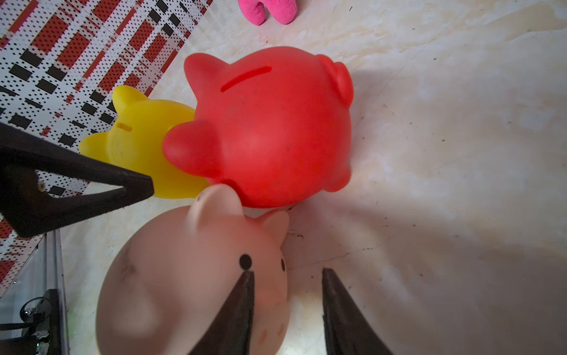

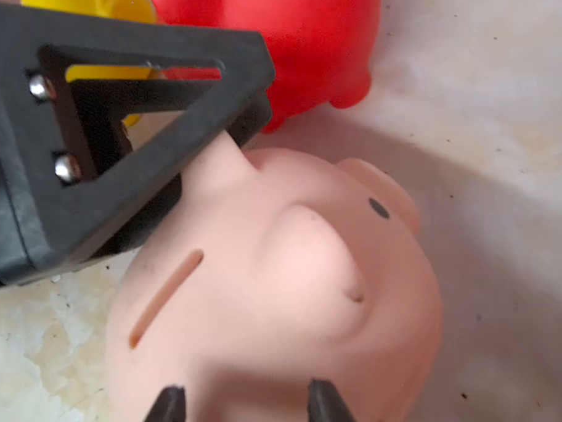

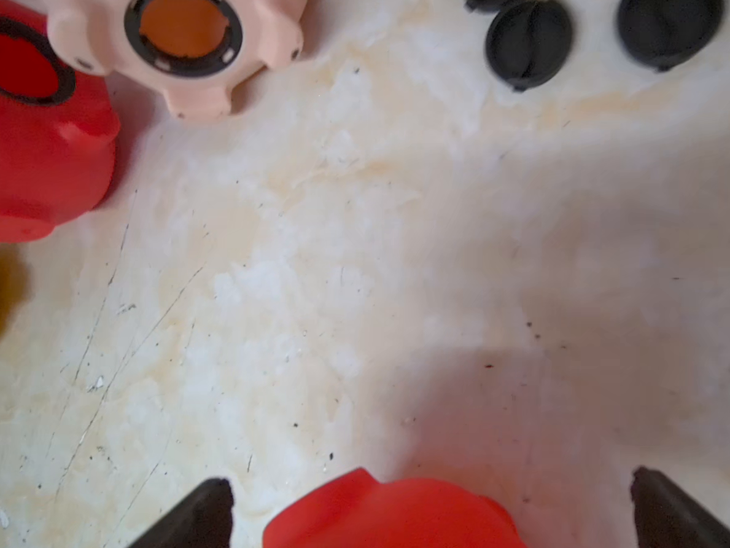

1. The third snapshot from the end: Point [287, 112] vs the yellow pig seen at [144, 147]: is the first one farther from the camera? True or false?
false
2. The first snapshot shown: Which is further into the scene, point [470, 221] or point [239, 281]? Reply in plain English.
Between point [239, 281] and point [470, 221], the one that lies farther from the camera is point [470, 221].
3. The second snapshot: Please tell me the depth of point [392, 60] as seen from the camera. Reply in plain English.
The camera is separated from point [392, 60] by 24.6 cm.
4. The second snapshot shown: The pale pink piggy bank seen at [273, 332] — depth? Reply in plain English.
The estimated depth of the pale pink piggy bank seen at [273, 332] from the camera is 10.8 cm.
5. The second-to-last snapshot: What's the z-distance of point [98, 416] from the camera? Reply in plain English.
Point [98, 416] is at a depth of 22.0 cm.
